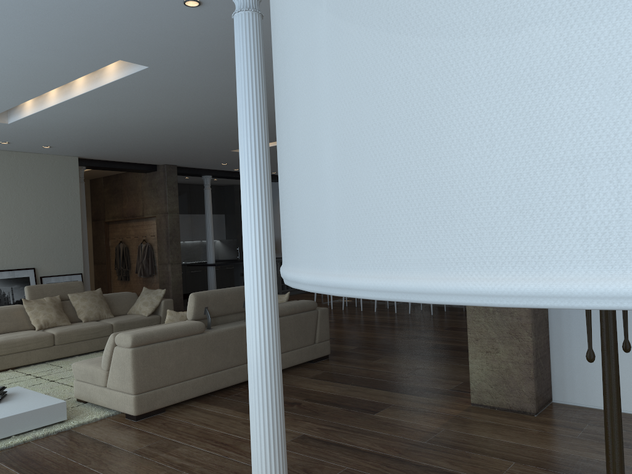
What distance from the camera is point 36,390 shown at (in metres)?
5.45

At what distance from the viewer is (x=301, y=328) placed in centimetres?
595

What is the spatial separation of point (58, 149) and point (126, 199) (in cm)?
308

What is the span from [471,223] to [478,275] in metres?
0.03

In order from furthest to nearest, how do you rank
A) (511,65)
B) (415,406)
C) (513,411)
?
(415,406)
(513,411)
(511,65)

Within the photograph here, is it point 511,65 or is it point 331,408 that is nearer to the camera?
point 511,65

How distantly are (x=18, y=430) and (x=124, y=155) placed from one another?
20.4 feet

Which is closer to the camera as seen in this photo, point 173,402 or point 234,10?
point 234,10

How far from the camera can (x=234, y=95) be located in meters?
5.99

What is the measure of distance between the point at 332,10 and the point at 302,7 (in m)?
0.05

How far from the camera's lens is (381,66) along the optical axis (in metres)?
0.36

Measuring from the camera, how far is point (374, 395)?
4.79 meters

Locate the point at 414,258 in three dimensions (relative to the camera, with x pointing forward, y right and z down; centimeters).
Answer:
(35, 6, 1)

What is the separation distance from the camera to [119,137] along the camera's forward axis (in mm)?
7995

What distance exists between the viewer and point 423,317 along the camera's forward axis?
9036mm

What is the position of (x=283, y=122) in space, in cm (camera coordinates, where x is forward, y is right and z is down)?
(50, -3, -10)

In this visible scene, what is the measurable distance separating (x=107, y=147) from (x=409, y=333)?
18.1 ft

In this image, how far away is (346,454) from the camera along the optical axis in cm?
352

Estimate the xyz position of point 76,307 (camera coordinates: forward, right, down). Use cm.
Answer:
(755, -331, 98)

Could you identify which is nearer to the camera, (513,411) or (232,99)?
(513,411)

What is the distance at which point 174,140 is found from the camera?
330 inches

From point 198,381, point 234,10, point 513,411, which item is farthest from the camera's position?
point 198,381

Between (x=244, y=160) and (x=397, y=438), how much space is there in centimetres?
220
